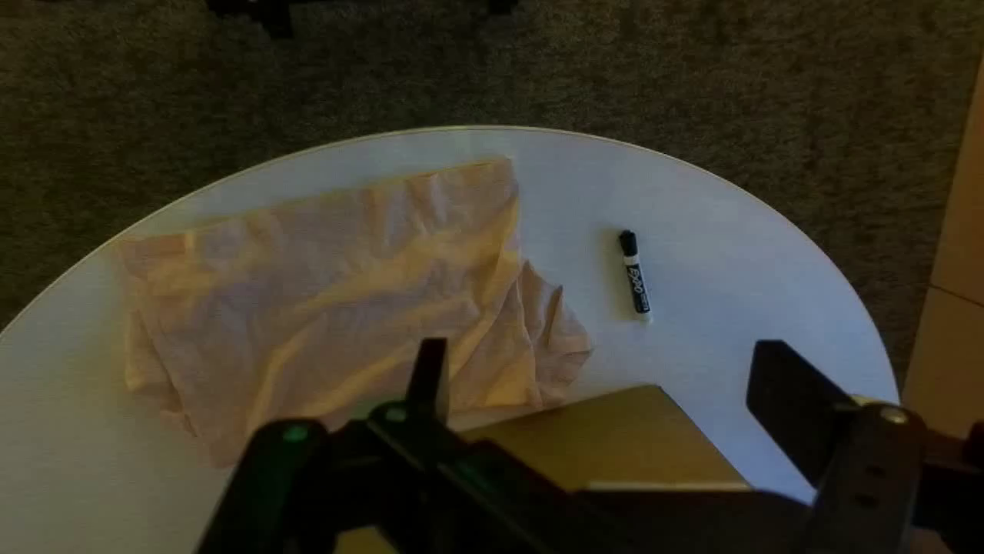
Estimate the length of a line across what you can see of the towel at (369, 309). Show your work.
Actual span ≈ 44.2 cm
Edge pixels: (127, 355), (540, 278)
Apparent span = √((540 − 127)² + (355 − 278)²) = 420 px
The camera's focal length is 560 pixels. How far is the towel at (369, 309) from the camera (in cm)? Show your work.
Depth = focal length × actual span ÷ apparent span = 560 × 44.2 ÷ 420 = 58.9 cm
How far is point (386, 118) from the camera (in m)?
1.229
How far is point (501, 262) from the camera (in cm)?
61.9
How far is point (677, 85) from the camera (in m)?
1.326
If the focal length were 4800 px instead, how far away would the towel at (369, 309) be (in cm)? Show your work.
Depth = focal length × actual span ÷ apparent span = 4800 × 44.2 ÷ 420 = 505.1 cm
